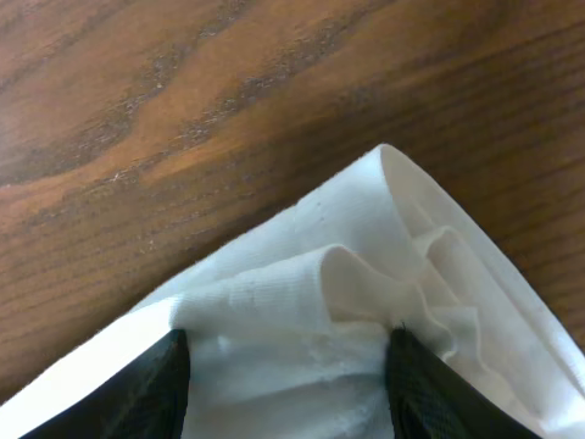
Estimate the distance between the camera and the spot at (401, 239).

9.3 cm

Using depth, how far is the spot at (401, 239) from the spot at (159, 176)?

7.4 cm

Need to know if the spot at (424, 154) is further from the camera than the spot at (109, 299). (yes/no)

no

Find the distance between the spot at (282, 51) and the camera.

11.0 cm

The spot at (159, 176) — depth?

12.0 cm

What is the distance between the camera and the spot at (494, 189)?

9.6 cm

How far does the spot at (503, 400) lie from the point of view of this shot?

8.9 cm

